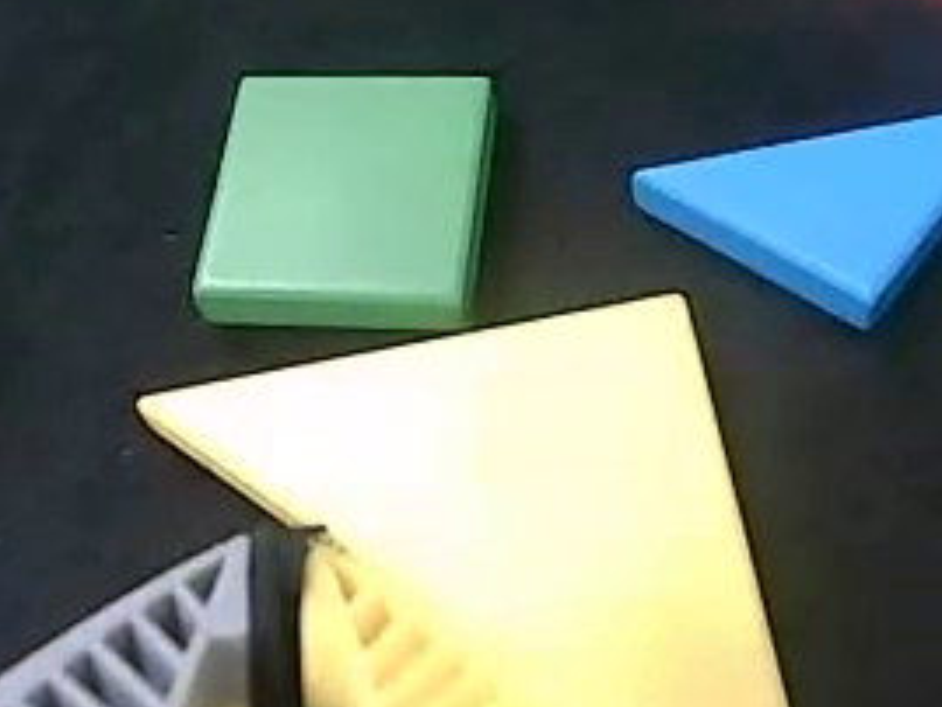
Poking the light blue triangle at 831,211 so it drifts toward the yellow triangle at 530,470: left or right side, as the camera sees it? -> right
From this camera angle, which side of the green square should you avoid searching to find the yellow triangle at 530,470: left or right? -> left
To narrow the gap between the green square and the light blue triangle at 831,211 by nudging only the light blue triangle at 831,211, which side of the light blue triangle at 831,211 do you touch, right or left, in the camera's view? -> right
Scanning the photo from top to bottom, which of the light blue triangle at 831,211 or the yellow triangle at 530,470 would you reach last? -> the yellow triangle
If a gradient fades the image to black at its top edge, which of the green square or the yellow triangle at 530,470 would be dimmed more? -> the green square
